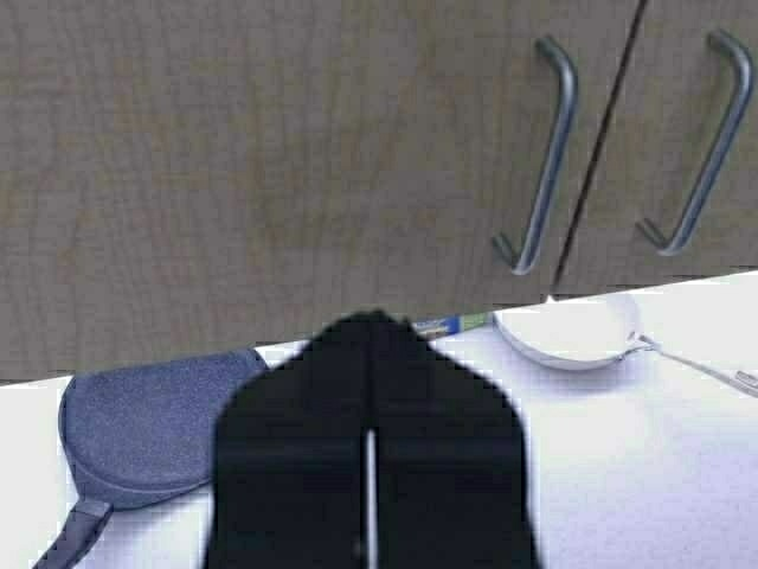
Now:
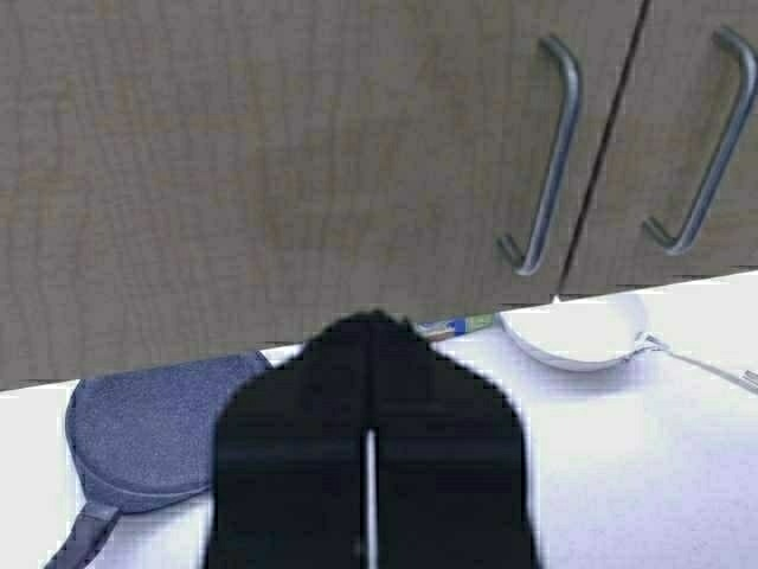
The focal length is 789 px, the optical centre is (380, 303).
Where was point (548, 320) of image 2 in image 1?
[542, 320]
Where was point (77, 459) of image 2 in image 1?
[69, 454]
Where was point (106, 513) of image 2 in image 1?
[97, 510]
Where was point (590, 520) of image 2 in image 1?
[581, 520]
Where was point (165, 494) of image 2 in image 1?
[157, 491]
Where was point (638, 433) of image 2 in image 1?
[630, 432]
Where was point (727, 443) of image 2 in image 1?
[718, 443]
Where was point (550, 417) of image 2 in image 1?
[542, 417]
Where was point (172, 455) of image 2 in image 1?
[164, 453]
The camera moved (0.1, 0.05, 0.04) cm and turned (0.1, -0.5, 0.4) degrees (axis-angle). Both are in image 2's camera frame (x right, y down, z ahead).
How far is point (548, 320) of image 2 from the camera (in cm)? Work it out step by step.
Match in image 1: (542, 320)
Lens distortion: small
Without the rotation = (542, 320) rotated by (-0.1, 0.5, -0.4) degrees = (549, 320)
Shift in x = 549 − 548 = 1 px, too small to triangulate
Depth by eye ≈ 85.3 cm
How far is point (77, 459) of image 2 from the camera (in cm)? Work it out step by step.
Match in image 1: (69, 454)
Lens distortion: small
Without the rotation = (69, 454) rotated by (-0.1, 0.5, -0.4) degrees = (78, 457)
Shift in y = 457 − 459 = -2 px, too small to triangulate
Depth by eye ≈ 68.1 cm
